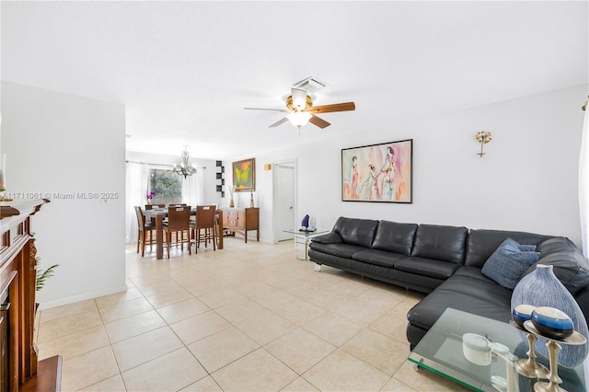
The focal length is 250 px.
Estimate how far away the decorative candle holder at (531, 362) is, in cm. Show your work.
Edge pixels: (528, 332), (545, 379)
Physical size ≈ 22.4 cm
Apparent size = √((545 − 528)² + (379 − 332)²) = 50 px
Depth = focal length × physical size / apparent size = 250 × 22.4 / 50 = 112.0 cm
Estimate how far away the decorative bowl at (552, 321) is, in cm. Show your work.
Edge pixels: (532, 323), (573, 323)
Physical size ≈ 14.7 cm
Apparent size = 573 − 532 = 41 px
Depth = focal length × physical size / apparent size = 250 × 14.7 / 41 = 89.6 cm
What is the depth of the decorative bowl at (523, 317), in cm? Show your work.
Edge pixels: (528, 304), (520, 328)
Physical size ≈ 10.5 cm
Apparent size = √((528 − 520)² + (328 − 304)²) = 25 px
Depth = focal length × physical size / apparent size = 250 × 10.5 / 25 = 105.0 cm
